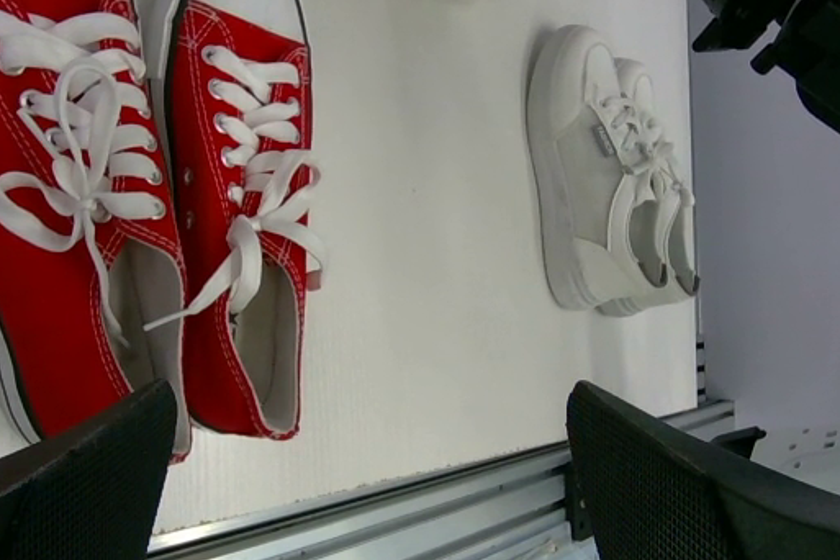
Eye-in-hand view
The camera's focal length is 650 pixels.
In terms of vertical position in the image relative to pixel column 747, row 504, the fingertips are further up.
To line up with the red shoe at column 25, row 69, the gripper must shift left.
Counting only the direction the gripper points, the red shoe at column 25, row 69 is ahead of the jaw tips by 5.6 in.
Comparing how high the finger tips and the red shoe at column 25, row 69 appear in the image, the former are lower.
